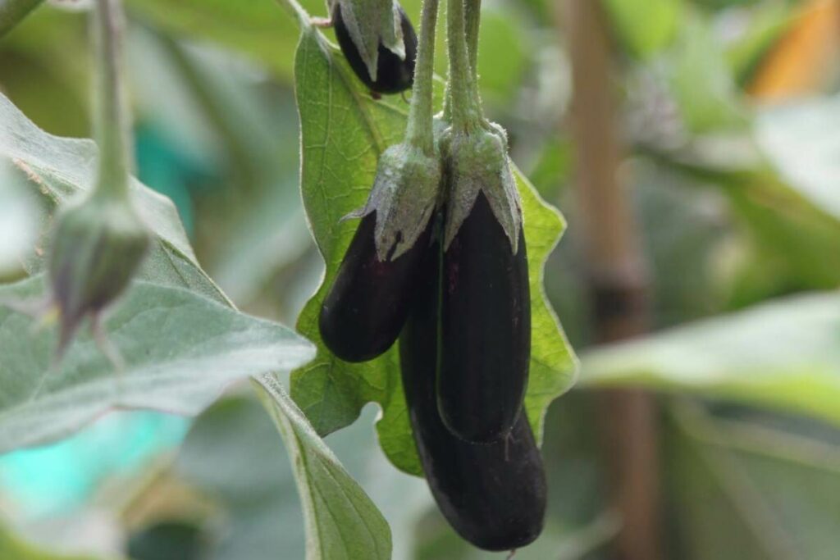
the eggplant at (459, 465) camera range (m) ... 0.531
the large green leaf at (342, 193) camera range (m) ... 0.565
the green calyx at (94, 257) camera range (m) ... 0.419
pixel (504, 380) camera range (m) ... 0.504
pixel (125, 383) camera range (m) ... 0.451
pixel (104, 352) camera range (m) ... 0.451
